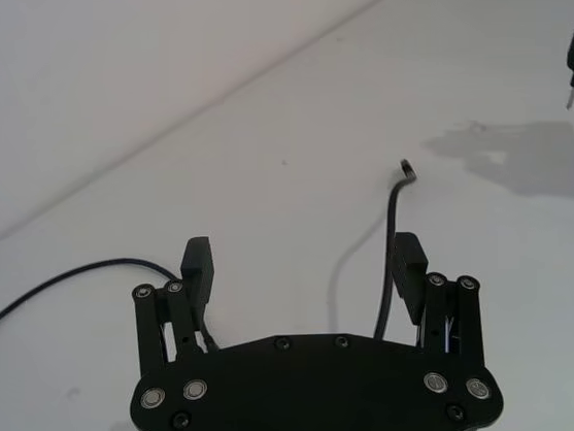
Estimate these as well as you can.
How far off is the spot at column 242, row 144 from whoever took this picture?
The spot at column 242, row 144 sits about 45.6 centimetres away.

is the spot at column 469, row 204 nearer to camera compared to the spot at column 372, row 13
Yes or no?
yes

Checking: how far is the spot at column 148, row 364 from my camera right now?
11.9 centimetres.

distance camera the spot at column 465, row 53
Its depth is about 48.2 centimetres.

